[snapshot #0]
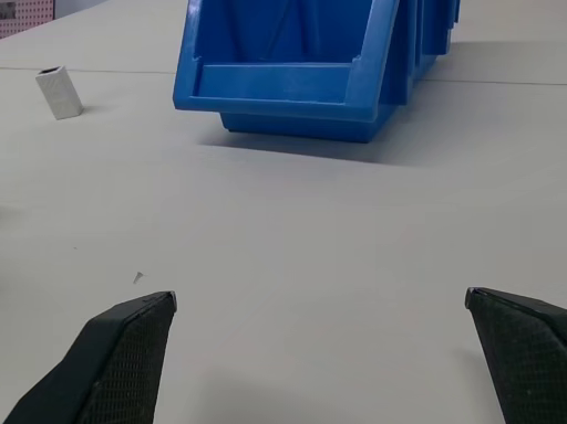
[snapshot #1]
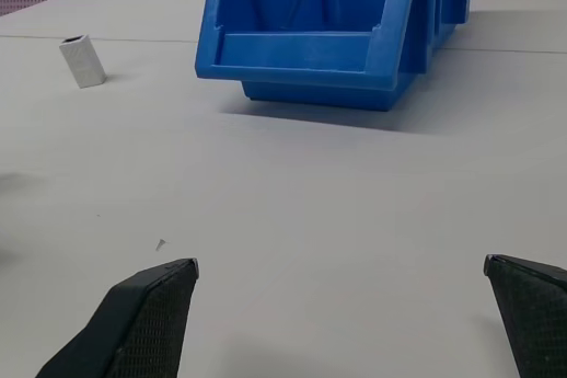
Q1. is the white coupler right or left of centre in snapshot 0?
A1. Left.

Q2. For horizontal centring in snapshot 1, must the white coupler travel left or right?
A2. Right.

